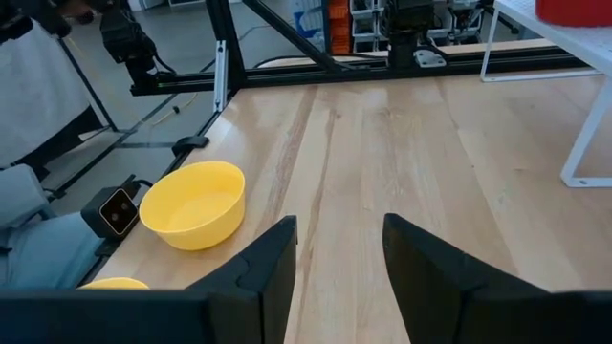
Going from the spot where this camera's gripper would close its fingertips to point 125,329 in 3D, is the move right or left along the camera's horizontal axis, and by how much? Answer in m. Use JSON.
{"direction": "left", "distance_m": 0.032}

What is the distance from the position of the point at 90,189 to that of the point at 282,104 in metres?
1.837

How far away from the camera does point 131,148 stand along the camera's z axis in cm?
226.0

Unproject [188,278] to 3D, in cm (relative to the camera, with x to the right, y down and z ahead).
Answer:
(-12.1, 10.7, 31.5)

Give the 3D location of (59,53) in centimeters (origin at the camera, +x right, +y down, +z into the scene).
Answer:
(-174.9, -85.4, 217.2)

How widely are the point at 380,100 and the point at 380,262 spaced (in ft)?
1.176

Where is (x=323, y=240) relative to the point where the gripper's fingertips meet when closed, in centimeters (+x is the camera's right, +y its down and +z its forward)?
(0.7, 5.2, 22.2)

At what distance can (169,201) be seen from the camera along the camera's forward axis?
37.9 centimetres

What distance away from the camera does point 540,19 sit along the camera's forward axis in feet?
1.260

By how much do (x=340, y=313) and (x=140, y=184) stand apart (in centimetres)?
31.7

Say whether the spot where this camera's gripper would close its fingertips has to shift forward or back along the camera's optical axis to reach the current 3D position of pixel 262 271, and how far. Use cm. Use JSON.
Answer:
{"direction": "back", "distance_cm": 4.4}

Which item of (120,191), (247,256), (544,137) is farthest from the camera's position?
(544,137)

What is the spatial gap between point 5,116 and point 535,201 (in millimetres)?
2512

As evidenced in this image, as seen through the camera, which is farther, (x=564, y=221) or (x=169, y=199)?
(x=169, y=199)

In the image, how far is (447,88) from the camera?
0.578m

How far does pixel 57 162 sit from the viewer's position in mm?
2219

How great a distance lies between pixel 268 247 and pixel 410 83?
2.020 feet

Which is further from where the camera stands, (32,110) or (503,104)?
(32,110)

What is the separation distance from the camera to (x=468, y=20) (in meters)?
1.920

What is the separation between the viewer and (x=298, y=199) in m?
0.389

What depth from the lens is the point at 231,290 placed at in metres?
0.058

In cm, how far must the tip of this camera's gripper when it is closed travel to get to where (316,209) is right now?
26.2

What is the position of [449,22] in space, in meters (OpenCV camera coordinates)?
(0.897, -0.954, 1.939)

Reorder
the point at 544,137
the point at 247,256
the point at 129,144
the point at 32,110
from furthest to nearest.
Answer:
the point at 129,144 → the point at 32,110 → the point at 544,137 → the point at 247,256

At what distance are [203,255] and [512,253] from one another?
0.309 metres

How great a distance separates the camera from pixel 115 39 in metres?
0.657
